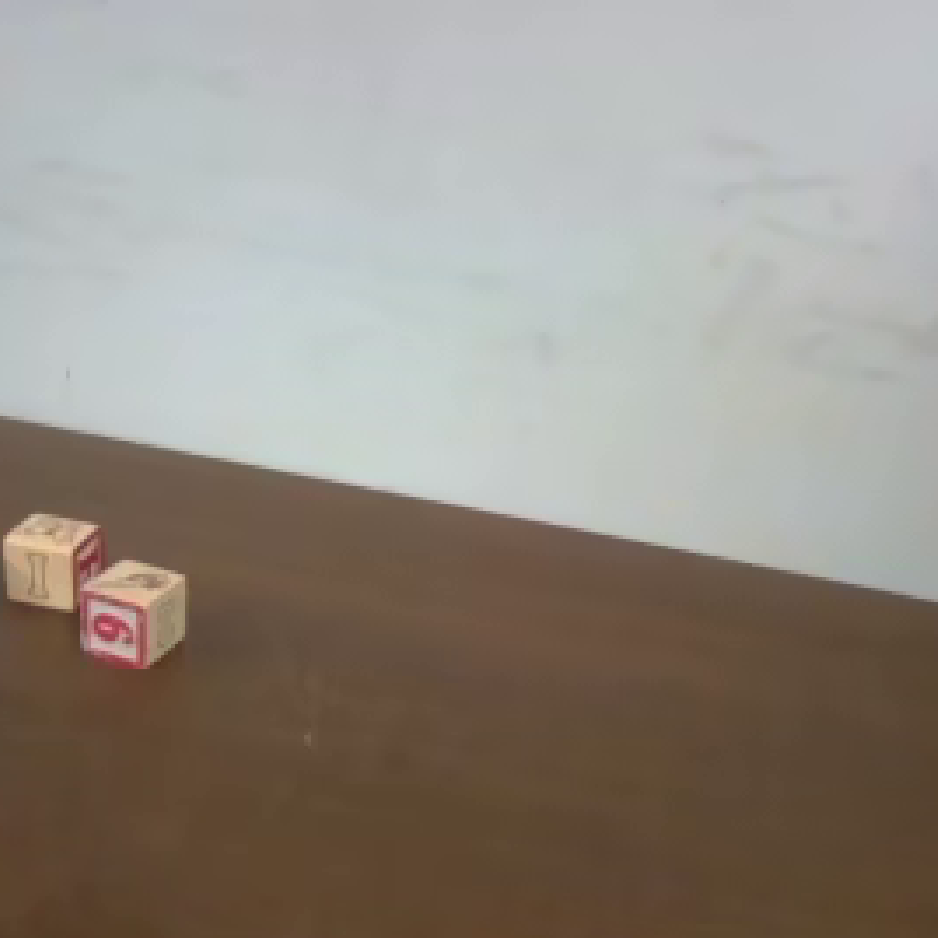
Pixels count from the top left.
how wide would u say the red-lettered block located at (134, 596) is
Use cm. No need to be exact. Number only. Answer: 4
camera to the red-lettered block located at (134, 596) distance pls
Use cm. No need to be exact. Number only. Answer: 45
